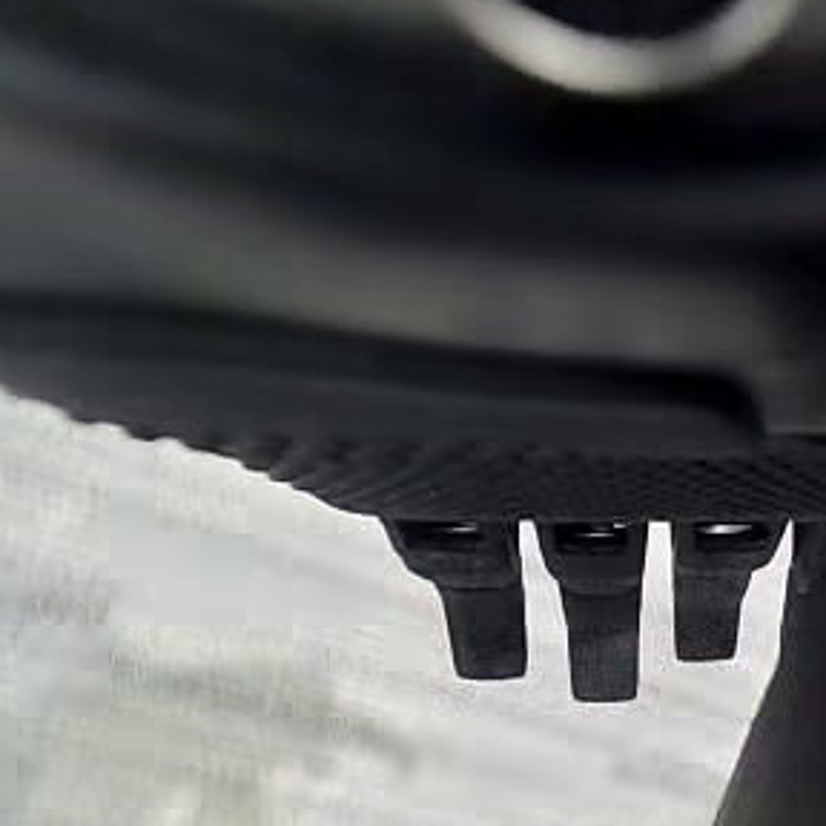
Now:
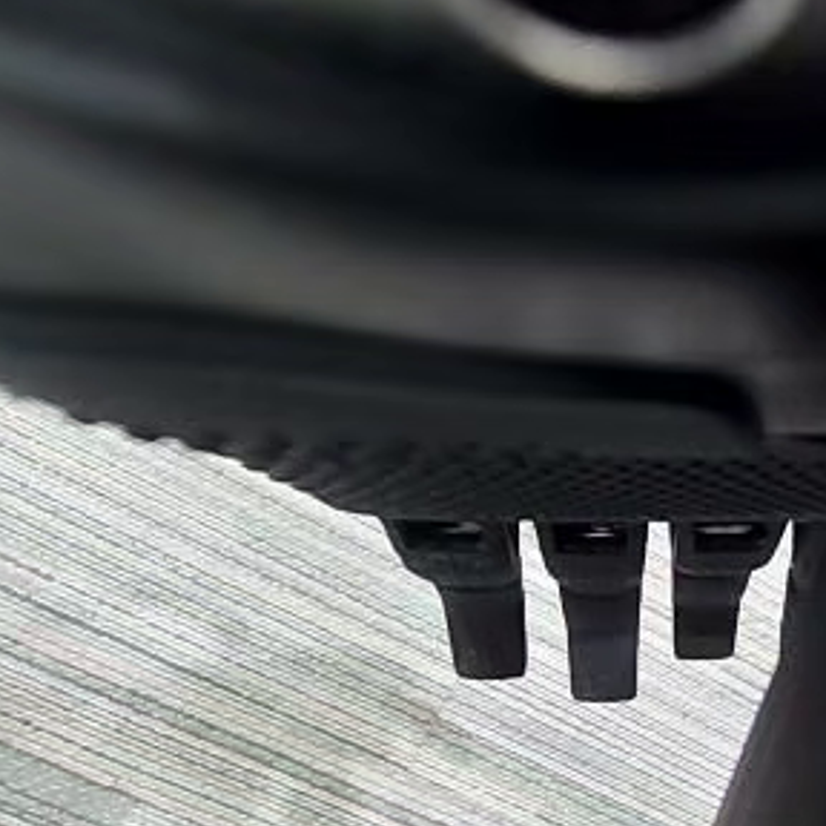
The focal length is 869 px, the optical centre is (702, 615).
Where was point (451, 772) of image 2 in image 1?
hidden
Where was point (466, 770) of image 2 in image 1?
hidden
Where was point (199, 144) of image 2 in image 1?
on the gripper
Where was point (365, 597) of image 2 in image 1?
hidden
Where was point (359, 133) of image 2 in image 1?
on the gripper
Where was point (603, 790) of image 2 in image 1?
hidden
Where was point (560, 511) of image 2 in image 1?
on the gripper
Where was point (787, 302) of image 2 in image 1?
on the gripper
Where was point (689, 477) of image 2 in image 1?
on the gripper
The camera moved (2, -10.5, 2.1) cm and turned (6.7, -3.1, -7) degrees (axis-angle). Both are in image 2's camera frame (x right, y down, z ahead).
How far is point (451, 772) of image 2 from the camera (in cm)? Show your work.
Match in image 1: hidden, so can't triangulate
Depth ~ 59.1 cm
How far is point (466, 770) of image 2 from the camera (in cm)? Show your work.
Match in image 1: hidden, so can't triangulate
Depth ~ 59.5 cm
